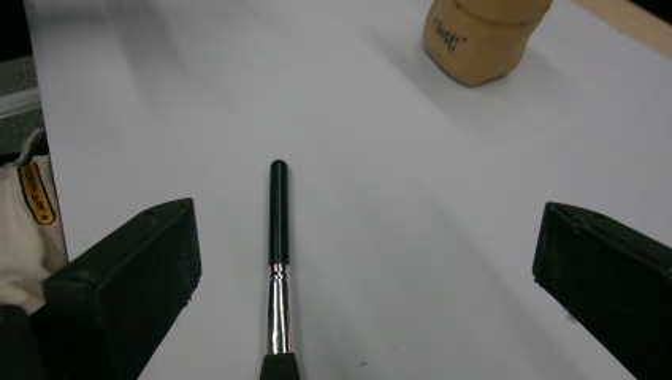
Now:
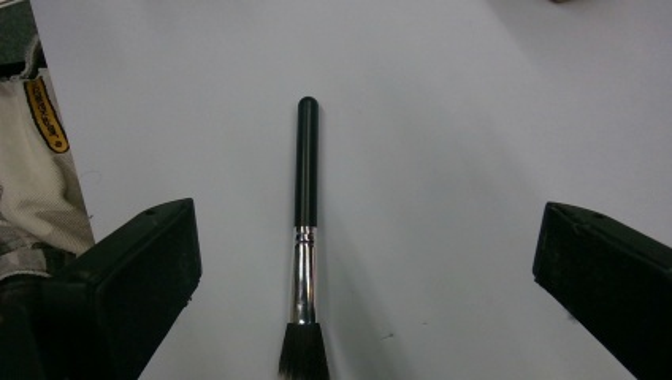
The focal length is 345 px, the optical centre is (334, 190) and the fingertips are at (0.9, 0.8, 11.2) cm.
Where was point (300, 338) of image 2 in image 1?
[276, 367]
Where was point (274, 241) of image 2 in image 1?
[249, 285]
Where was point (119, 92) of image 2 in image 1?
[113, 164]
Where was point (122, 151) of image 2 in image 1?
[111, 212]
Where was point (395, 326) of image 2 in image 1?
[367, 353]
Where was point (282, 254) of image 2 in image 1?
[257, 294]
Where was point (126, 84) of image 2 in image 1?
[119, 158]
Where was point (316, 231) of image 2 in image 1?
[288, 269]
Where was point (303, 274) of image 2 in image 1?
[277, 307]
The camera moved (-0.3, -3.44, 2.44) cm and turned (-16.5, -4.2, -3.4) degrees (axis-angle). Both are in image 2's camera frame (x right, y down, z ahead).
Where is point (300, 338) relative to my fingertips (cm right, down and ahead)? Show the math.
In image 1: (276, 367)
Lens distortion: small
Corrected for the turn = (276, 367) rotated by (16.5, 4.2, 3.4) degrees = (300, 251)
Shift in y = 251 − 338 = -87 px
Pixels from centre = 251 − 190 = 61 px
Depth = (focal length × move down − pixels from centre × move ahead) / shift = (345 × (-3.44) − 61 × 2.44) / (-87) = (-1186.8 − 148.84) / (-87) = -1335.64 / (-87) = 15.4 cm
Right of the camera = (x − centre x) × depth / focal length = (300 − 334) × 15.4 / 345 = -1.5 cm
Down from the camera = (y − centre y) × depth / focal length = (338 − 190) × 15.4 / 345 = 6.6 cm
From the fingertips = (right, down, depth) − fingertips = (-1.5, 6.6, 15.4) − (0.9, 0.8, 11.2) = (-2.4, 5.8, 4.2) cm
If I closed now, would that point be between the fingertips? no
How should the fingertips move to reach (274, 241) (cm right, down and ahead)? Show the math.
In image 1: (249, 285)
Lens distortion: small
Corrected for the turn = (249, 285) rotated by (16.5, 4.2, 3.4) degrees = (276, 179)
Shift in y = 179 − 241 = -62 px
Pixels from centre = 179 − 190 = -11 px
Depth = (focal length × move down − pixels from centre × move ahead) / shift = (345 × (-3.44) − (-11) × 2.44) / (-62) = (-1186.8 − (-26.84)) / (-62) = -1159.96 / (-62) = 18.7 cm
Right of the camera = (x − centre x) × depth / focal length = (274 − 334) × 18.7 / 345 = -3.3 cm
Down from the camera = (y − centre y) × depth / focal length = (241 − 190) × 18.7 / 345 = 2.8 cm
From the fingertips = (right, down, depth) − fingertips = (-3.3, 2.8, 18.7) − (0.9, 0.8, 11.2) = (-4.2, 2.0, 7.5) cm
If I closed now, would that point be between the fingertips? no
